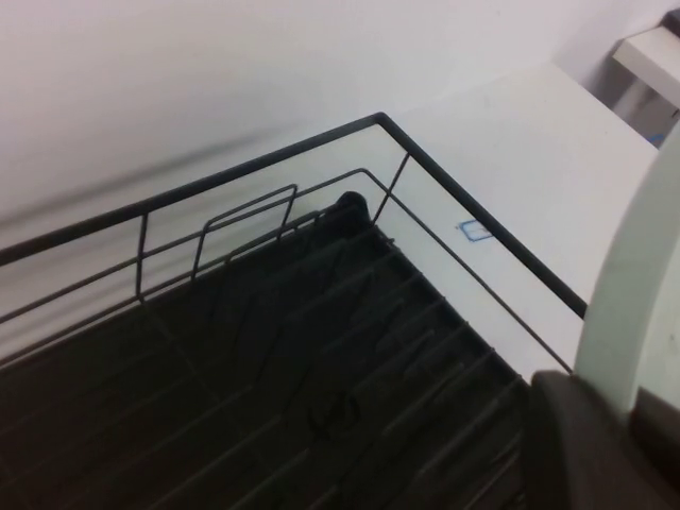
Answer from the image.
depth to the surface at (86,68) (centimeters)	42.2
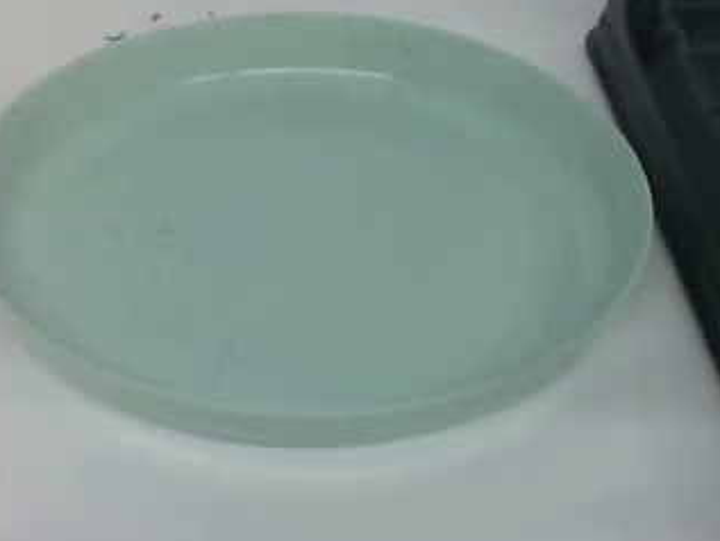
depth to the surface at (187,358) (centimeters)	36.4
